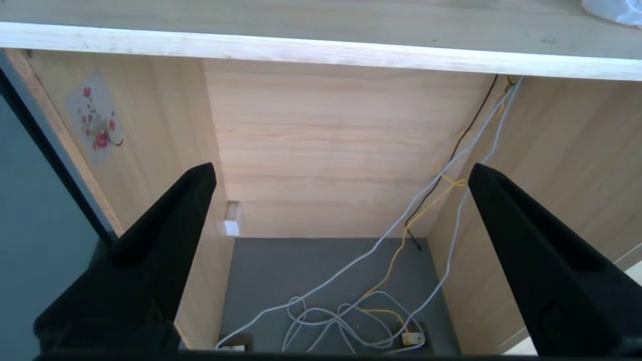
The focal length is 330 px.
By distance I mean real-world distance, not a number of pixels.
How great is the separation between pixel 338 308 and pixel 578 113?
828 mm

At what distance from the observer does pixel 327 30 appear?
252 mm

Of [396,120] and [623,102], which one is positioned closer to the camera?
[623,102]

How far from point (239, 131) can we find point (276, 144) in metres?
0.105

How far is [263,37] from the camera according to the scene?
233 mm

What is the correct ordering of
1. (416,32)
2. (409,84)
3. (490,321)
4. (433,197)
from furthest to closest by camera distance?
(433,197)
(490,321)
(409,84)
(416,32)

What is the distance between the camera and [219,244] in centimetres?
97.3

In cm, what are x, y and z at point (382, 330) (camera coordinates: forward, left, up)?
(107.9, -18.0, -44.6)

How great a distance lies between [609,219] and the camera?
60.5 centimetres

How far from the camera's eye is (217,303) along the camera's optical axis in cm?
98.4

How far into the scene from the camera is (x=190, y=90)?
0.663 metres

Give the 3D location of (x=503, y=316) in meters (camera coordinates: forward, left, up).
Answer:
(0.880, -0.456, -0.325)

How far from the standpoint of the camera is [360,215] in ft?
3.874

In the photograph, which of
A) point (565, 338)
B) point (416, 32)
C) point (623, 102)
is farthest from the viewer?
point (623, 102)

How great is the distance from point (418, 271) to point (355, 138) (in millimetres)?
567

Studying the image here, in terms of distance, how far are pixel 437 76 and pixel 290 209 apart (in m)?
0.602

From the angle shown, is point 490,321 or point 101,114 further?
point 490,321

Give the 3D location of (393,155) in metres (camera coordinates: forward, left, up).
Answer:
(0.991, -0.199, 0.099)

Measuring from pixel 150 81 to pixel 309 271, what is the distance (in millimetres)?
841

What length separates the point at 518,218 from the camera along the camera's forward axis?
0.334 feet

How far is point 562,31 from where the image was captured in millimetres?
312

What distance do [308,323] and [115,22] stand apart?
3.276 ft

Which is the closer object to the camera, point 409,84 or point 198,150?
point 198,150
